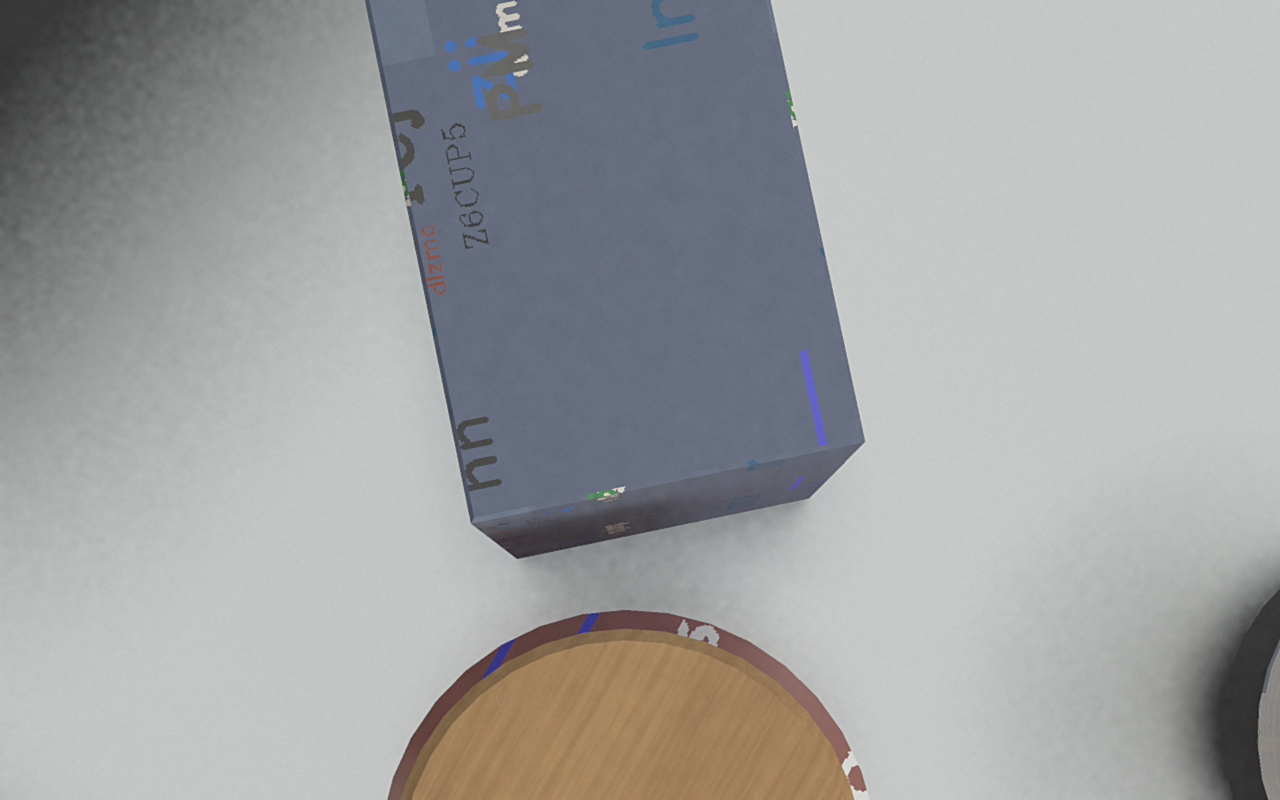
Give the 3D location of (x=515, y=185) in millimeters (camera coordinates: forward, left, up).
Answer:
(494, 20, 35)

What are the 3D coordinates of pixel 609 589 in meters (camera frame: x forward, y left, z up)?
(0.663, 0.007, -0.042)

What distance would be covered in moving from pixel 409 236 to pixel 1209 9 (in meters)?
0.185

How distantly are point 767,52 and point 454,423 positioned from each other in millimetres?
79

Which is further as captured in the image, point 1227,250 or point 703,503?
point 1227,250

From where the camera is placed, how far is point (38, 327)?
668mm

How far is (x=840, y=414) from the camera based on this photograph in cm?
49.0

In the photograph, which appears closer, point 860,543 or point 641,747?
point 641,747

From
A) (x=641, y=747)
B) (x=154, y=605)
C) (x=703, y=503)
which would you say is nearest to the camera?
(x=641, y=747)

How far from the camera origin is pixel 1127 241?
669 millimetres

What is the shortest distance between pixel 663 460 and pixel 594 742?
5.4 cm

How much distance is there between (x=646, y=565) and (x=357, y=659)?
6.7 centimetres

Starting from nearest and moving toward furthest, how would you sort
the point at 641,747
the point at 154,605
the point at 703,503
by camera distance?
the point at 641,747, the point at 703,503, the point at 154,605

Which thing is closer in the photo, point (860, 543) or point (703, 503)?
point (703, 503)

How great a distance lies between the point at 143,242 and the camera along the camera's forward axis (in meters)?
0.669

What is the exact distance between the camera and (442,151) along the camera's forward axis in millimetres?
494

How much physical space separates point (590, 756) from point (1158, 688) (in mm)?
192

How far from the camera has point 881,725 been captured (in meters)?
0.660

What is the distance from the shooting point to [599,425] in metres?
0.490

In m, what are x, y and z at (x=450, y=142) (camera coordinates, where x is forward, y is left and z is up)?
(0.494, 0.031, 0.042)

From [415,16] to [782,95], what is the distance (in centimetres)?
6.2

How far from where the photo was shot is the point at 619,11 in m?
0.496

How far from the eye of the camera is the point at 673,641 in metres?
0.514
